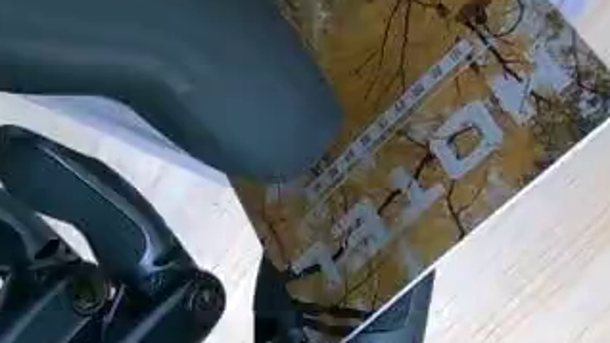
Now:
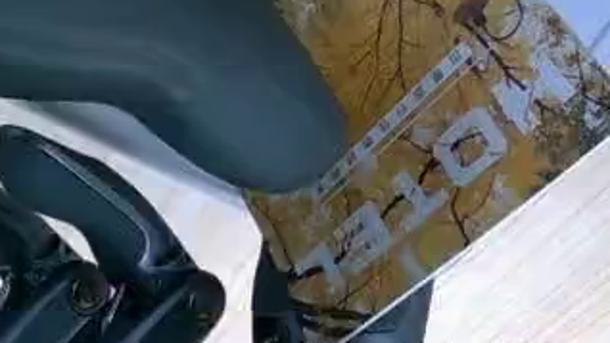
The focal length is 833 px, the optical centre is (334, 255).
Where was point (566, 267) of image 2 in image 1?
[521, 244]
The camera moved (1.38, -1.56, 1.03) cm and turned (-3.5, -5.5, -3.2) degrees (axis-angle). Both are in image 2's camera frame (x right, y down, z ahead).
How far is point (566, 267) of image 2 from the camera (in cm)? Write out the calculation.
Match in image 1: (521, 244)
Lens distortion: small
With the camera's turn undone = (521, 244) rotated by (3.5, 5.5, 3.2) degrees = (609, 205)
Shift in y = 205 − 267 = -62 px
Pixels from centre = 205 − 255 = -50 px
Depth = (focal length × move down − pixels from centre × move ahead) ÷ shift = (833 × (-1.56) − (-50) × 1.03) ÷ (-62) = (-1299.48 − (-51.5)) ÷ (-62) = -1247.98 ÷ (-62) = 20.1 cm
